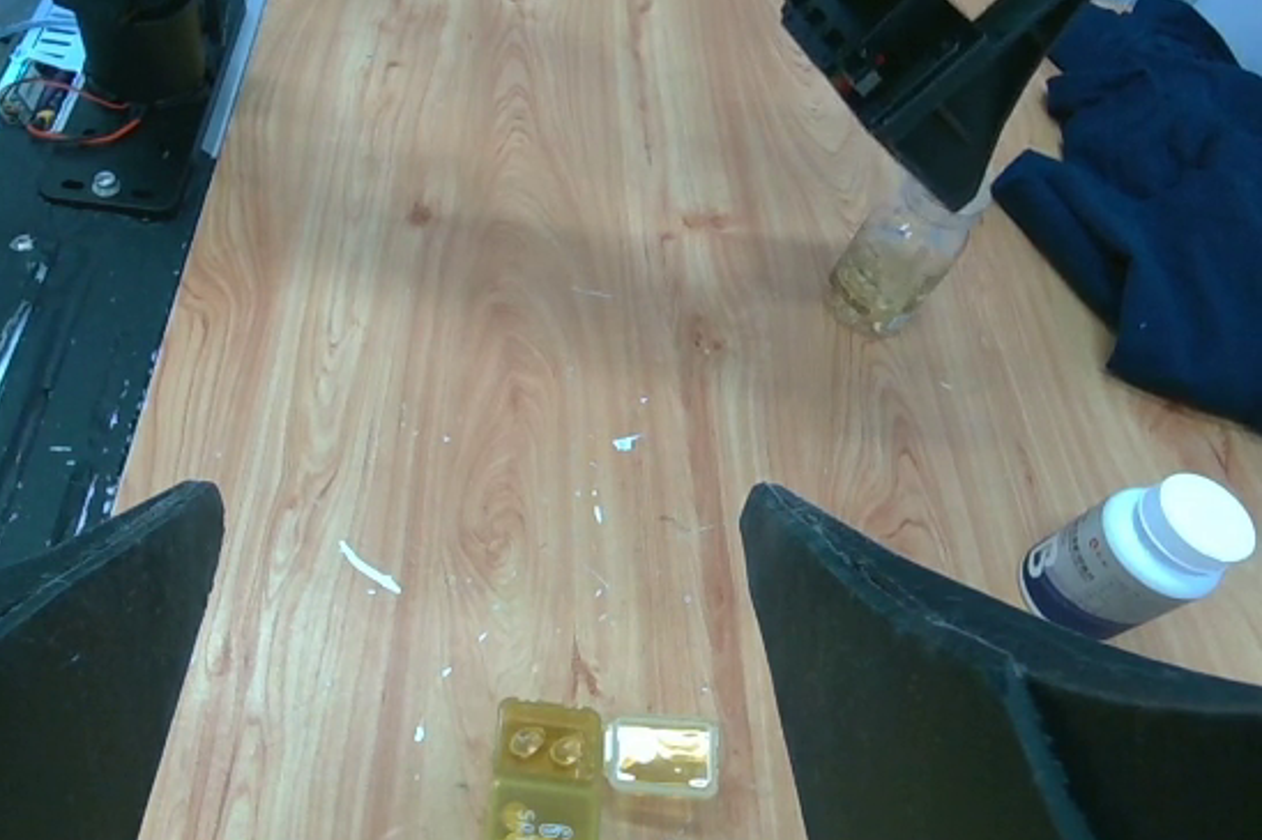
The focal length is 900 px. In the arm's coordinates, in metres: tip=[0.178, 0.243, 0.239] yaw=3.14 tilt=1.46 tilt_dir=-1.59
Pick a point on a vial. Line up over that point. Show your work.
Vial: at (1152, 551)
Going straight down, the gripper lands at: (389, 776)
Gap right in the picture ~ 0.295 m
Gap up in the picture ~ 0.079 m
Picture right, in the arm's axes = (cos(yaw), sin(yaw)) = (cos(3.14), sin(3.14)) = (-1.000, 0.002)
Picture up, in the arm's axes = (-sin(yaw), cos(yaw)) = (-0.002, -1.000)
Move = gap right * picture right + gap up * picture up = 0.295 * (-1.000, 0.002) + 0.079 * (-0.002, -1.000) = (-0.295, -0.078) m
New position = tip + move = (0.178, 0.243) + (-0.295, -0.078) = (-0.117, 0.165) m
Distance to move = sqrt((-0.295)**2 + (-0.078)**2) = 0.305 m
Lined up to begin with (within 0.02 m)? 0.305 >= 0.02, so no
